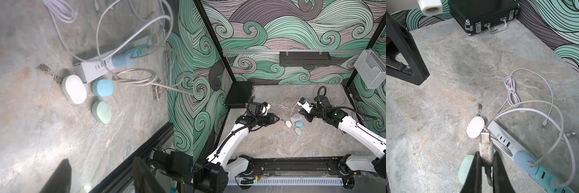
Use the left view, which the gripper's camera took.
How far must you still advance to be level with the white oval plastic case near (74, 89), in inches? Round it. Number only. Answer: 6
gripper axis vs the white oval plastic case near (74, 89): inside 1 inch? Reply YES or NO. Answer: NO.
